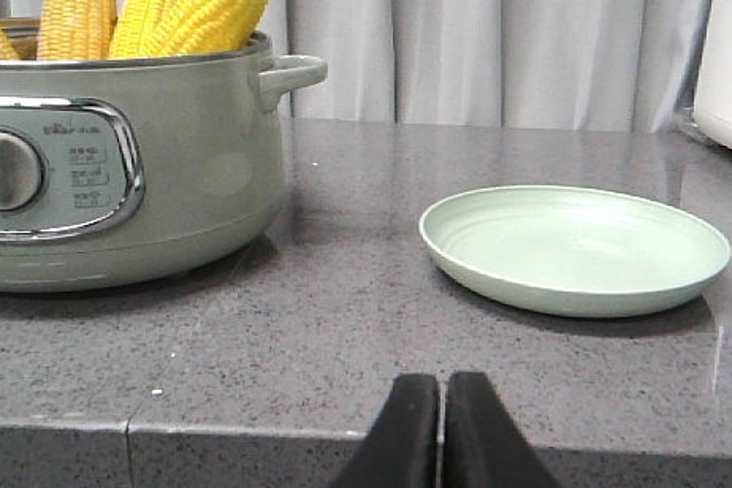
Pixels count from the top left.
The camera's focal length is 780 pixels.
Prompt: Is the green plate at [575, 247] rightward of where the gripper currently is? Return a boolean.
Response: true

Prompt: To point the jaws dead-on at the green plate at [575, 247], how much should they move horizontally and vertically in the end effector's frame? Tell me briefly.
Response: The gripper should go 0.093 metres right and 0.127 metres down.

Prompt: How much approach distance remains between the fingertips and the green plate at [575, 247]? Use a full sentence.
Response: The gripper's remaining advance to be level with the green plate at [575, 247] is 0.391 metres.

